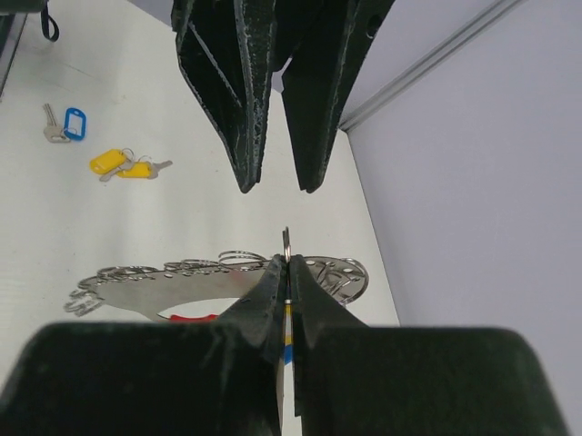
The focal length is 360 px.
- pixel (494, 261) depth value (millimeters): 656
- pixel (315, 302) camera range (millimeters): 94
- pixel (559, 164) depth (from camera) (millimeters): 612
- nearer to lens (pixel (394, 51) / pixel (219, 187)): pixel (219, 187)
